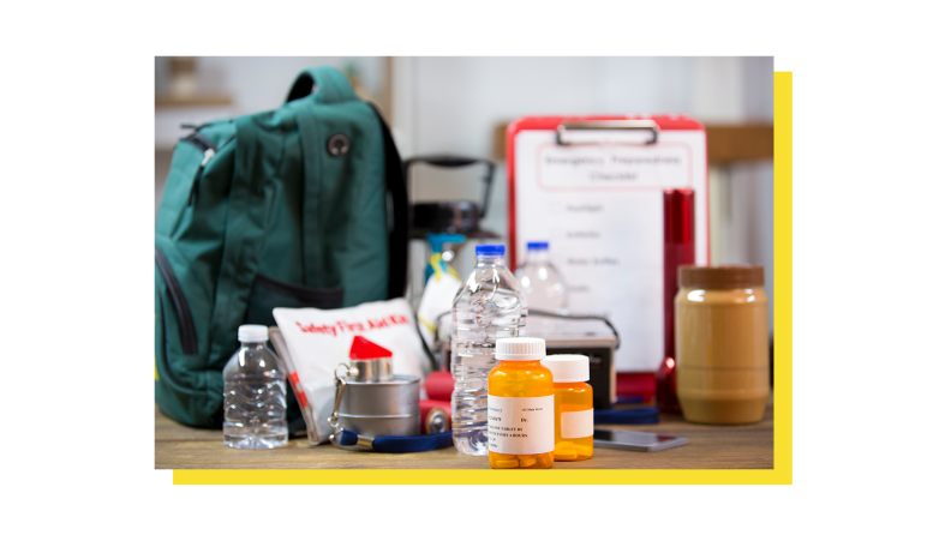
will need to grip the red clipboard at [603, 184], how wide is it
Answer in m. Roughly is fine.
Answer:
Just about 0.25 meters.
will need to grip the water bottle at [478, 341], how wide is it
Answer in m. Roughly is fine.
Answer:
Just about 0.06 meters.
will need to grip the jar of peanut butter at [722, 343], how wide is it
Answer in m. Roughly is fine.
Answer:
Just about 0.09 meters.
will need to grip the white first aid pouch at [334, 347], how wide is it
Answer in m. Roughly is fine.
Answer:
Just about 0.13 meters.
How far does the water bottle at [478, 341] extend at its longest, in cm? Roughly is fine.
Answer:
Somewhere around 20 centimeters.
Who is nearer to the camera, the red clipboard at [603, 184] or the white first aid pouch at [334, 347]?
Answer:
The white first aid pouch is closer.
